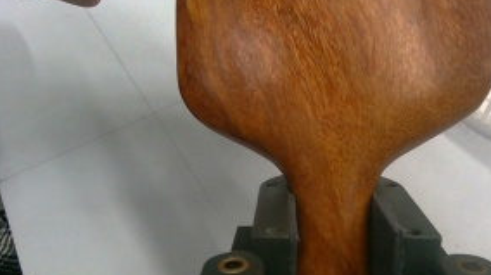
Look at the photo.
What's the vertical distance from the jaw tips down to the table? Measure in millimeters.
I'd estimate 99 millimeters.
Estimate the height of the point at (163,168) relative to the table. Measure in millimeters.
Its height is 0 millimeters.
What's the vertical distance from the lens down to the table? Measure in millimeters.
The camera is at 198 millimeters.
